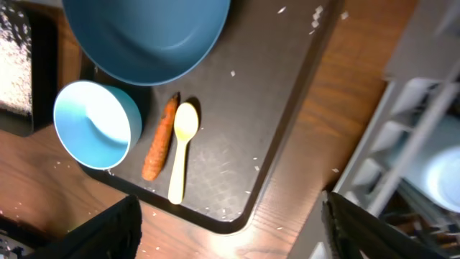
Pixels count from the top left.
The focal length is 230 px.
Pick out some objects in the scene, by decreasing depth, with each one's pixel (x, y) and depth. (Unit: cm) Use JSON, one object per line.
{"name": "light blue cup", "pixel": [98, 124], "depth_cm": 35.9}
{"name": "orange carrot", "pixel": [154, 162], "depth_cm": 32.4}
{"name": "black baking tray", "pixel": [44, 30], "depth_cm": 31.8}
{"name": "yellow spoon", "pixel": [186, 119], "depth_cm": 31.0}
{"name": "blue bowl", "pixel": [139, 42], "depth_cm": 30.7}
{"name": "black baking tray", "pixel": [249, 92], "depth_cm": 29.3}

